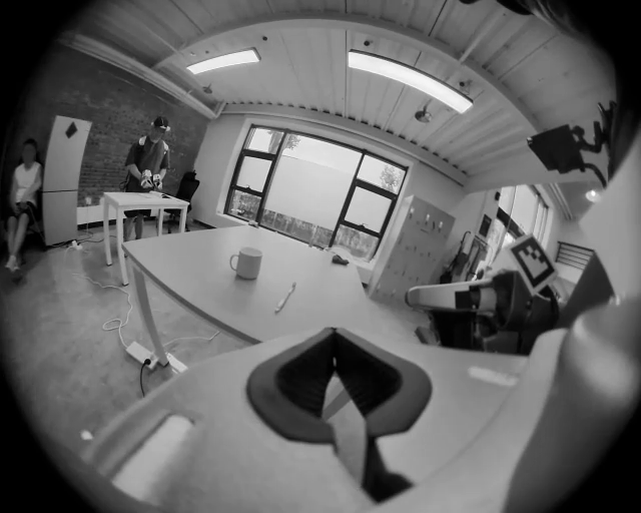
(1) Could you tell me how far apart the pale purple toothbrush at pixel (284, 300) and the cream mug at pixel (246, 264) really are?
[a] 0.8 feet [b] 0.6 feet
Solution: [b]
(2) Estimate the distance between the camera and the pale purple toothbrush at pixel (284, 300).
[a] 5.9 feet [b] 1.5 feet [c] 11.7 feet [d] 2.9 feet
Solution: [b]
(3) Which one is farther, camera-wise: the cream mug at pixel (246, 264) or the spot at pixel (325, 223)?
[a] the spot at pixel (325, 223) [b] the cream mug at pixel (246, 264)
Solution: [a]
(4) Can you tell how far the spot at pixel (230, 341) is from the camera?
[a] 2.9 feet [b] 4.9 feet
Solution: [a]
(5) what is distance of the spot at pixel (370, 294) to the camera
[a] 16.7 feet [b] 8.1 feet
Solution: [b]
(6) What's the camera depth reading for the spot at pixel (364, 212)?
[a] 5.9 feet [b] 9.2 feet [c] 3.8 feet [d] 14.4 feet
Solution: [b]
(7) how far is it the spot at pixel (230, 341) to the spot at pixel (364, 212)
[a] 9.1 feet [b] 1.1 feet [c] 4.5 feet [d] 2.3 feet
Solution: [a]
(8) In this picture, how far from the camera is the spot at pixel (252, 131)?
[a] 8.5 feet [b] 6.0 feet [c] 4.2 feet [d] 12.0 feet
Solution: [a]
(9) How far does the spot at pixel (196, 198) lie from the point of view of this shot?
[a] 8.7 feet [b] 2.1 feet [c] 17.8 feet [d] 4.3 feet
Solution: [a]
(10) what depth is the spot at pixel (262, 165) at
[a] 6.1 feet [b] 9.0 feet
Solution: [b]
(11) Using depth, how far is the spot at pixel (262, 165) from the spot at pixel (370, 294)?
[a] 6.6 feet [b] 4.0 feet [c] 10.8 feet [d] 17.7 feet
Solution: [c]
